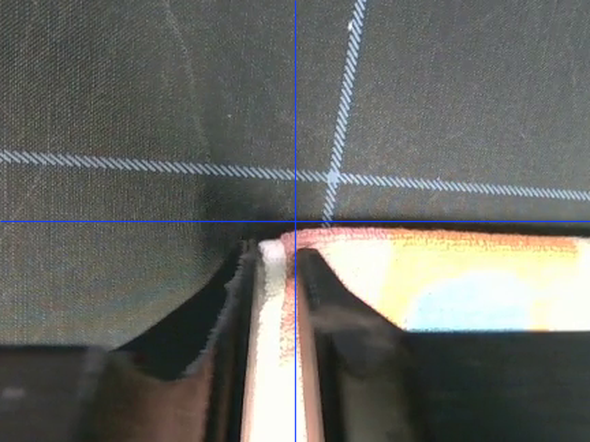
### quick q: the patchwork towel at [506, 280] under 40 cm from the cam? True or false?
True

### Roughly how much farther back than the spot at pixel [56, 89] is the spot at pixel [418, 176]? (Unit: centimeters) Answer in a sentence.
From the camera, the spot at pixel [418, 176] is more distant than the spot at pixel [56, 89] by 3 cm.

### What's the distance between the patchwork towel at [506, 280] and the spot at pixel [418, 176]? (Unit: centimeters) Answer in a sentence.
Going straight from the patchwork towel at [506, 280] to the spot at pixel [418, 176] covers 5 cm.

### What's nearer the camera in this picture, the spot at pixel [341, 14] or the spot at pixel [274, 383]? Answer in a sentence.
Comparing the spot at pixel [341, 14] and the spot at pixel [274, 383], the smaller distance from the camera belongs to the spot at pixel [341, 14].

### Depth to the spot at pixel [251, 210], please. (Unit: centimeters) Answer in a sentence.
The image puts the spot at pixel [251, 210] at a depth of 15 cm.

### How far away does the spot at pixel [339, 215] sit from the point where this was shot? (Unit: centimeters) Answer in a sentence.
The spot at pixel [339, 215] is at a depth of 16 cm.

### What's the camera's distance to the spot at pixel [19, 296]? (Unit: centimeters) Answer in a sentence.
Looking through the camera, the spot at pixel [19, 296] is about 14 cm away.

